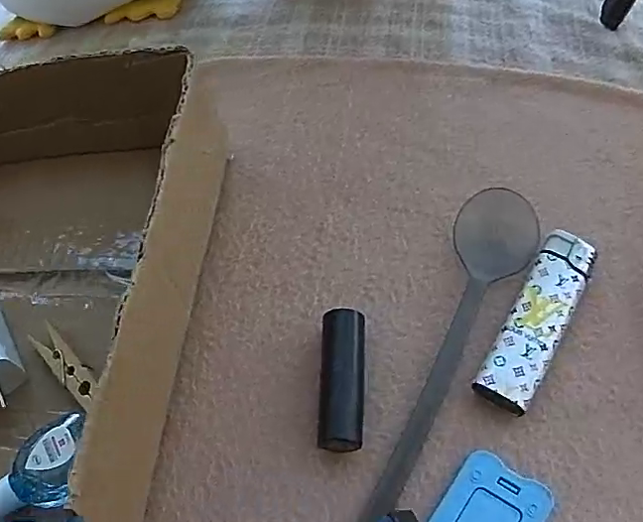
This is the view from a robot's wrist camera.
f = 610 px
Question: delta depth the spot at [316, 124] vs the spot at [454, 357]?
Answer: The gap is 8.1 cm.

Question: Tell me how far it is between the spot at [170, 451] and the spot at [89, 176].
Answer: Around 15.5 cm.

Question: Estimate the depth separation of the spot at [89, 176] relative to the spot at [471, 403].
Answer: About 8.0 cm further away.

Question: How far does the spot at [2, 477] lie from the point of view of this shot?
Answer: I'd say 19.9 cm.

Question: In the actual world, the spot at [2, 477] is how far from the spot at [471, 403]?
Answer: Approximately 18.1 cm.

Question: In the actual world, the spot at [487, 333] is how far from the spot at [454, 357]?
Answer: I get 1.9 cm.

